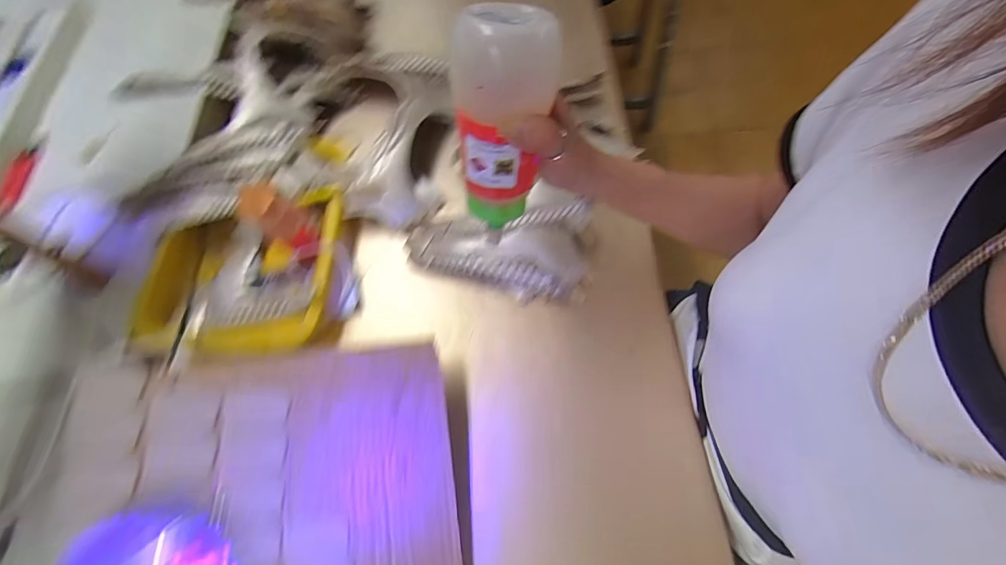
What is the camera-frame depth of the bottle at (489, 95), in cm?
26.5
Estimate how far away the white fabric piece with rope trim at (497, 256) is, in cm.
45.8
